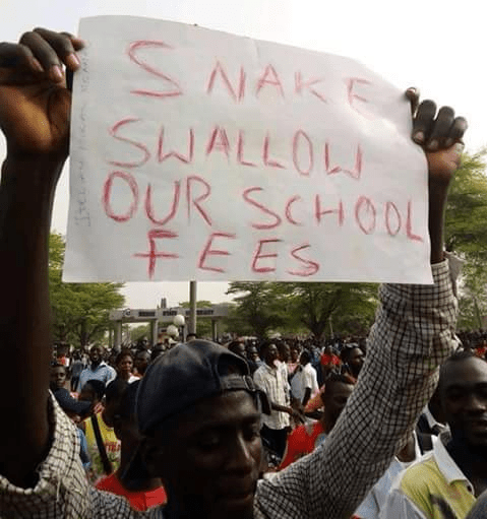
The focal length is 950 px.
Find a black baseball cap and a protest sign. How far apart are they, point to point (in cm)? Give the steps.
Black baseball cap: pixel (188, 380), depth ≈ 171.9 cm
Protest sign: pixel (238, 163), depth ≈ 176.4 cm
Offset across the image ≈ 40.8 cm
Depth offset = 176.4 - 171.9 = 4.5 cm
Total distance = √(offset across the image² + depth offset²) = √(40.8² + 4.5²) = 41.0 cm
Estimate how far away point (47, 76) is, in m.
1.596
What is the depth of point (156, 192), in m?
1.696
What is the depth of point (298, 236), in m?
1.766
